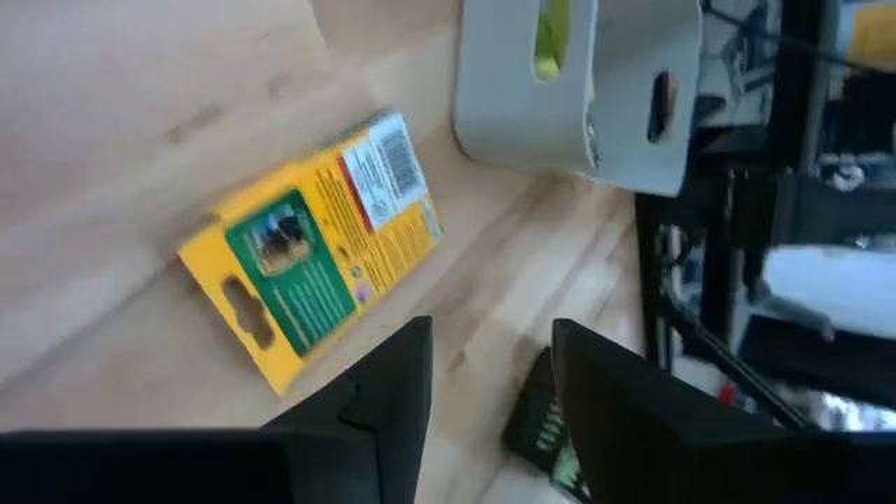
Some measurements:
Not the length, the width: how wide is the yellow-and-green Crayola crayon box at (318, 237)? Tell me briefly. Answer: The yellow-and-green Crayola crayon box at (318, 237): about 7.2 centimetres.
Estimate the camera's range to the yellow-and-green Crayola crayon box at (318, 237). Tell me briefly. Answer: Roughly 18.2 centimetres from the viewpoint.
